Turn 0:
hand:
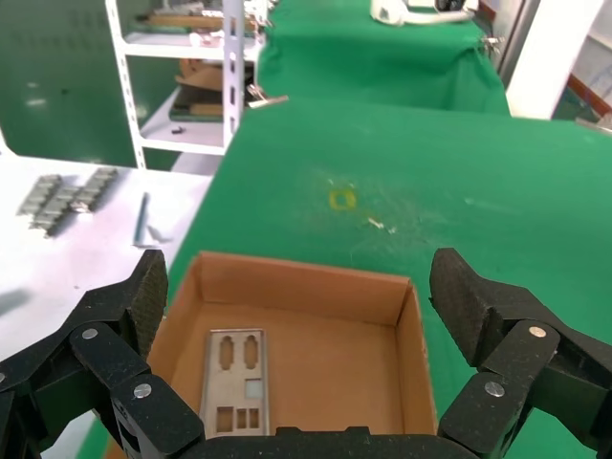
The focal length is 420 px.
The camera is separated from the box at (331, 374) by 32 cm.
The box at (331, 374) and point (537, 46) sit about 174 cm from each other.
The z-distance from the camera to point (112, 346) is 10 cm.
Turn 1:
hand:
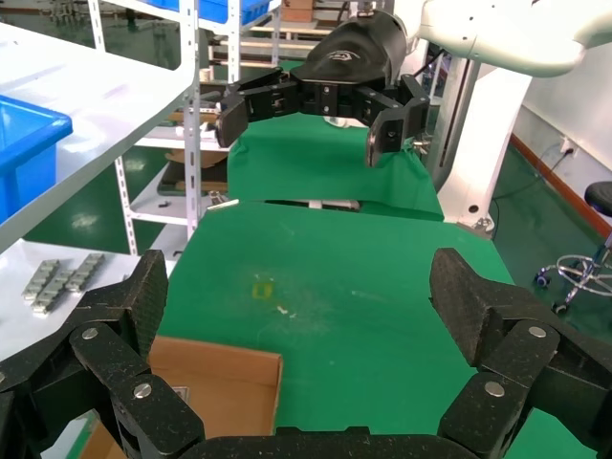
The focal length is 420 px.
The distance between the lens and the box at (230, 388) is 52 cm.
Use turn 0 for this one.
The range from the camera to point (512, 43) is 165 cm.
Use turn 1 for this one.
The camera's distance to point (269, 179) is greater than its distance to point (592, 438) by 135 cm.
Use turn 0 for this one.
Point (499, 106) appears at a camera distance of 120 cm.
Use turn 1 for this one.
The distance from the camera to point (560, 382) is 10 cm.
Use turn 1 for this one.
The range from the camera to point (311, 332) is 62 cm.
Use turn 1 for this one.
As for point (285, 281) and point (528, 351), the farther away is point (285, 281).
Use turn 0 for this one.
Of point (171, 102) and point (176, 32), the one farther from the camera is point (171, 102).
